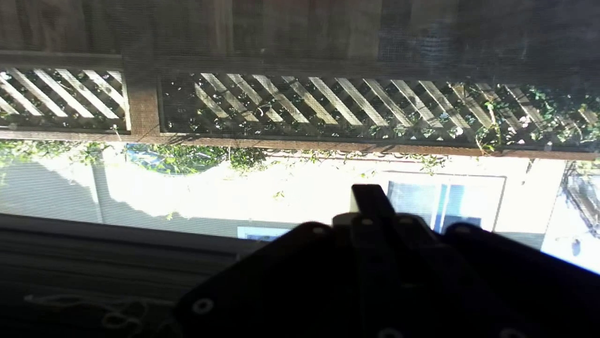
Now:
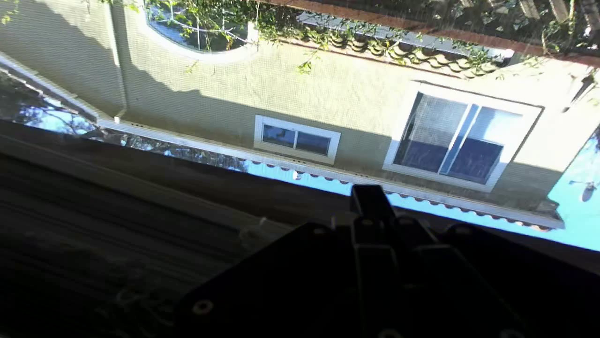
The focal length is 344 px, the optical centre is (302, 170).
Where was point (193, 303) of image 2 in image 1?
on the gripper
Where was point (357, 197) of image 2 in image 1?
on the gripper
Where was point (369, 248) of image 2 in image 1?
on the gripper
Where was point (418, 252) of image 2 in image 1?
on the gripper
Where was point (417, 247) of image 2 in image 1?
on the gripper
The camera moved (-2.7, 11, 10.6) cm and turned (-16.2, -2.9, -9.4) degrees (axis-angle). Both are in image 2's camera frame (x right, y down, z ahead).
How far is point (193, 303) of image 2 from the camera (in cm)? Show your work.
In image 1: it moves with the camera, so can't triangulate
Estimated depth ≈ 8.5 cm
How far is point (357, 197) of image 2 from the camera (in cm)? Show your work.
In image 1: it moves with the camera, so can't triangulate
Estimated depth ≈ 15.3 cm
